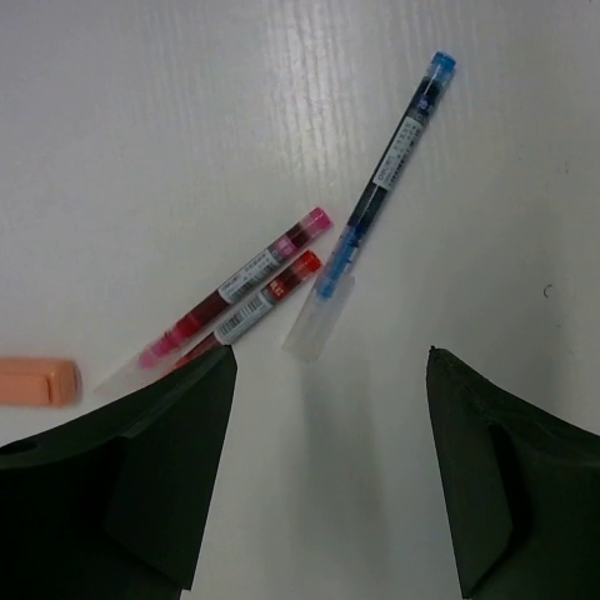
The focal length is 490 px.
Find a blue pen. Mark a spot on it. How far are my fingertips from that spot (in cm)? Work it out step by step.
Where the fingertips would meet: pixel (326, 361), depth: about 14.9 cm
Blue pen: pixel (323, 306), depth: about 22.2 cm
Forward = object depth - fingertip depth = 22.2 - 14.9 = 7.3 cm
Right of the fingertips: about -0.5 cm
Down from the fingertips: about -1.6 cm
Total distance = sqrt(forward^2 + right^2 + down^2) = sqrt(7.3^2 + (-0.5)^2 + (-1.6)^2) = 7.5 cm
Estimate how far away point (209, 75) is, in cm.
20.9
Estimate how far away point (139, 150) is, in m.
0.217
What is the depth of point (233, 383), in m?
0.155
